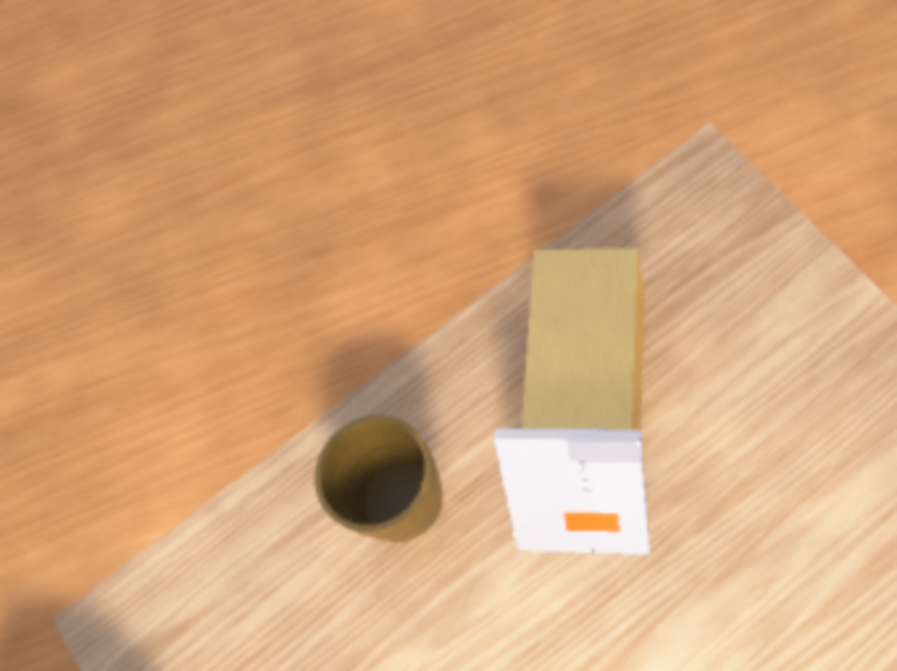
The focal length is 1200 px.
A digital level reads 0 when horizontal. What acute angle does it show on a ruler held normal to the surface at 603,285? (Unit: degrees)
90

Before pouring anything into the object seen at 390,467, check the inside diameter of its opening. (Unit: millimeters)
47

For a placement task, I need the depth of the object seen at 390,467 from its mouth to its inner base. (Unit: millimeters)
48

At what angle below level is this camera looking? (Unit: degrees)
65

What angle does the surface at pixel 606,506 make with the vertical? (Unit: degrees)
24

